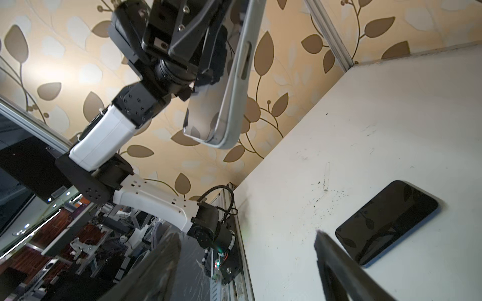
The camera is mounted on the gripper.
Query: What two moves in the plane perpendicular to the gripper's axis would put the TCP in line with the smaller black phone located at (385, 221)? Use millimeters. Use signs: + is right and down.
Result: (+226, +134)
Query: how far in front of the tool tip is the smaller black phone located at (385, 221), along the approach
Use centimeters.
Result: 13.4
